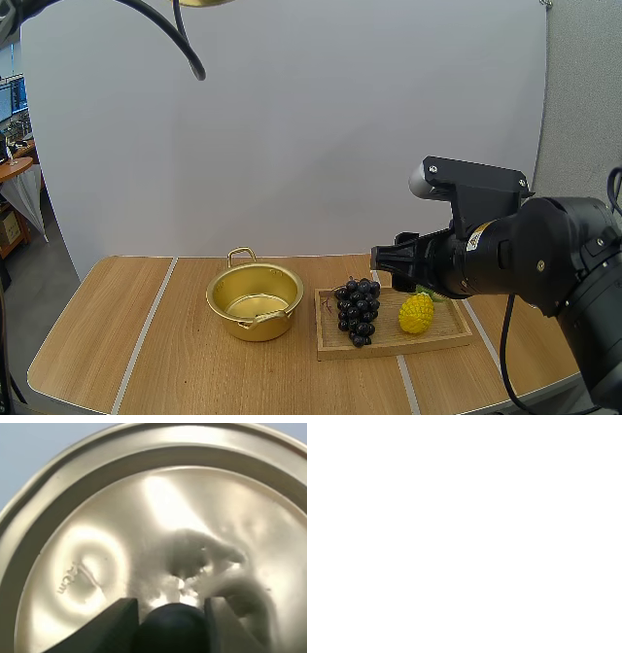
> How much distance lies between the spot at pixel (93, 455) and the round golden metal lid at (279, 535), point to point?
3.3 in.
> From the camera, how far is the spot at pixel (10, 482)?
13.8 in.
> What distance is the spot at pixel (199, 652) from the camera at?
4.7 in.
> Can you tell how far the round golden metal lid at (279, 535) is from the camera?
5.7 in.
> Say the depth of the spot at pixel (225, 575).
5.7 in.
